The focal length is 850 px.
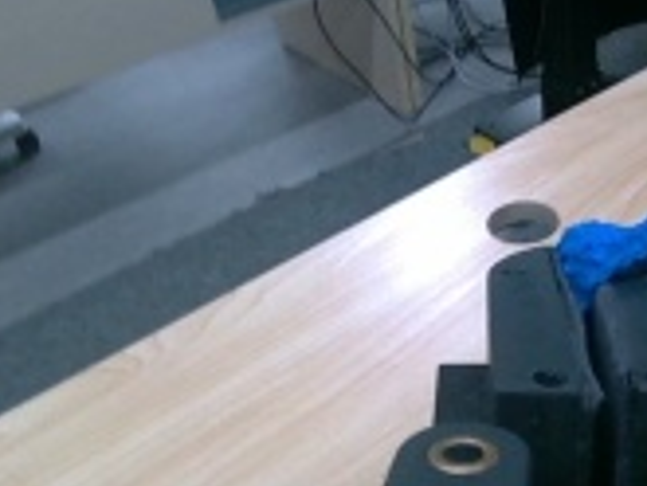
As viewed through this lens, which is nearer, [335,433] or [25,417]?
[335,433]

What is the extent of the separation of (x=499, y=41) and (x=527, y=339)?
2.112 m

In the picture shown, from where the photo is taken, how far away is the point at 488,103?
1879 millimetres

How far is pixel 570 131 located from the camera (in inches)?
25.67

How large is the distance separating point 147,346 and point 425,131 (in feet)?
4.474

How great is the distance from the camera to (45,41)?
1491 millimetres

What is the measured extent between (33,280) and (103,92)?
729mm

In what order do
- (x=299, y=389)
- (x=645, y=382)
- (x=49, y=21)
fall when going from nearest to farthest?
(x=645, y=382)
(x=299, y=389)
(x=49, y=21)

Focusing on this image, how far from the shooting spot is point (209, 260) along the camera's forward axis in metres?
1.596

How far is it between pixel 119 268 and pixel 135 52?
1.254ft

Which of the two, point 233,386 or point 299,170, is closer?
point 233,386

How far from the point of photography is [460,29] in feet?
7.008

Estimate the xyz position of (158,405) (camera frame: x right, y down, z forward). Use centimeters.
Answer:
(-9.0, 9.2, 50.2)

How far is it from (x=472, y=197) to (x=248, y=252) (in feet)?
3.344

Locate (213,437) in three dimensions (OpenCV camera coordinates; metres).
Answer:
(-0.057, 0.105, 0.475)

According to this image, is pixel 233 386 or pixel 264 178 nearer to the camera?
pixel 233 386

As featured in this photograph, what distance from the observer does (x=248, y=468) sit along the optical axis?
0.452 meters

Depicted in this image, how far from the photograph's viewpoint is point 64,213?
1811mm

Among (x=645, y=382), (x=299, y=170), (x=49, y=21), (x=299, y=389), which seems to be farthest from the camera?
(x=299, y=170)

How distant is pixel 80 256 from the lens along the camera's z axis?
1677 mm

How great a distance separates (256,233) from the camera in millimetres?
1637

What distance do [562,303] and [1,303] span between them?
161.7cm

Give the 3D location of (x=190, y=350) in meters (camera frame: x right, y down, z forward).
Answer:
(-0.077, 0.065, 0.535)
